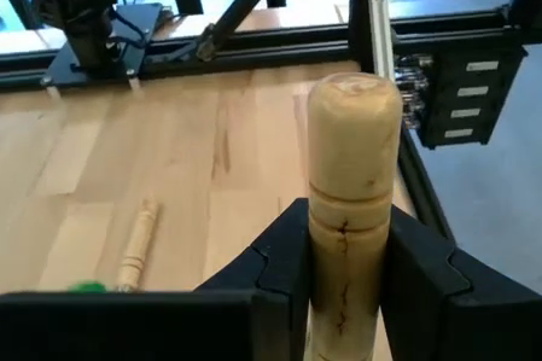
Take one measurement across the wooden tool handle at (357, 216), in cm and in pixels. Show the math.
True span ~ 1.6 cm
Endpoints: (308, 216), (390, 216)
Span in pixels = 390 - 308 = 82 px
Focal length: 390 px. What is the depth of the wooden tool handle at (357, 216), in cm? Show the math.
Distance from the camera = focal length * true span / span in pixels = 390 * 1.6 / 82 = 7.6 cm
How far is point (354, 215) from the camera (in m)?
0.07
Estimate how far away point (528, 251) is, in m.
1.19
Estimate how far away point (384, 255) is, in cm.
8.3
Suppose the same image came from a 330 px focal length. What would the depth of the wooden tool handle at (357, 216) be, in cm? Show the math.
Distance from the camera = focal length * true span / span in pixels = 330 * 1.6 / 82 = 6.4 cm
